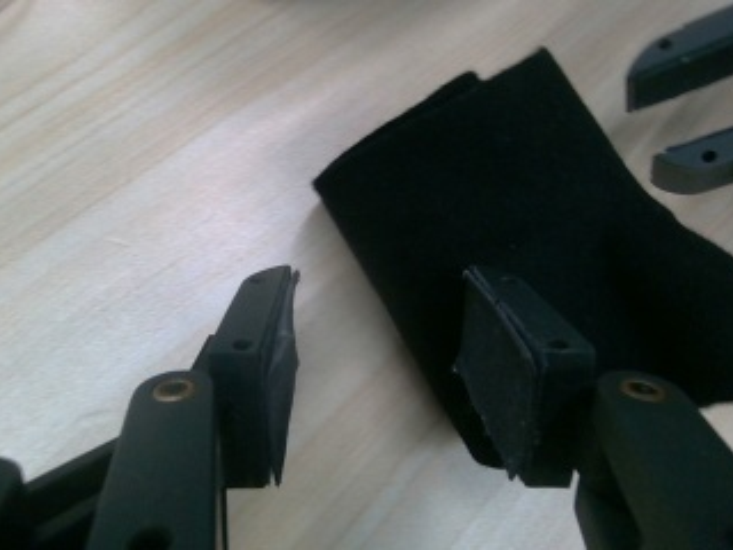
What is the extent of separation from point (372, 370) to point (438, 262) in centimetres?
4.1

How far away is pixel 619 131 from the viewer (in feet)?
0.60

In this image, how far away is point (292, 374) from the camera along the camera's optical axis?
0.303 ft

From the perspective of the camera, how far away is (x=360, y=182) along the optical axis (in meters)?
0.12

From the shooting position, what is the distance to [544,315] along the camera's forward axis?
82 mm

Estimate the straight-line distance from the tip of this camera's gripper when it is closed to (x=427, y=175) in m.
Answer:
0.03

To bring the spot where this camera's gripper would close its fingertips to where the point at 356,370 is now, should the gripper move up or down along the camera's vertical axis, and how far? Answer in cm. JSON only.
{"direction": "down", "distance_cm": 1.9}

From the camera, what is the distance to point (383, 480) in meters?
0.13

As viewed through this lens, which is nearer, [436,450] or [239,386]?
[239,386]

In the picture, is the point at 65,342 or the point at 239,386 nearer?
the point at 239,386

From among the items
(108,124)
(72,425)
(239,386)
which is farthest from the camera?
(108,124)

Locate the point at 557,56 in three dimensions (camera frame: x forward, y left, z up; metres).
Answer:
(0.186, -0.069, 0.080)

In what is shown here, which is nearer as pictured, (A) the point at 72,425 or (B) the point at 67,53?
(A) the point at 72,425

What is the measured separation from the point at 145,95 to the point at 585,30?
6.37 inches

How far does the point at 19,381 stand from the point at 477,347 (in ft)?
0.34

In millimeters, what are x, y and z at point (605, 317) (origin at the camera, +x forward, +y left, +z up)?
(102, -47, -8)

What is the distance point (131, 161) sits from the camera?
0.13 meters

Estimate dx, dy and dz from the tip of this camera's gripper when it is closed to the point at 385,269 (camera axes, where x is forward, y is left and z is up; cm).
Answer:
(1.1, -0.2, 0.8)

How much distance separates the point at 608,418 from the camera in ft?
0.22

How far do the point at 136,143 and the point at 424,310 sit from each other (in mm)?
91

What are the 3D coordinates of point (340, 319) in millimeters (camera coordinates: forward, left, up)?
(135, 7, -12)

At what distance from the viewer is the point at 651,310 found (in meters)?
0.10

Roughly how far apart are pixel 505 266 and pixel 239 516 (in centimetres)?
8.4

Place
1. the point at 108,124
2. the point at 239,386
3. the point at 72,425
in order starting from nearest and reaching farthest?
1. the point at 239,386
2. the point at 72,425
3. the point at 108,124

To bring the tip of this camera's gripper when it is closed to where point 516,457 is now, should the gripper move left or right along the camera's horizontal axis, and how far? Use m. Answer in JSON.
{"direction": "right", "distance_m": 0.021}

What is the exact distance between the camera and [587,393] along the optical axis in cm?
7.3

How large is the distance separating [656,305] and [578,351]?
0.04 m
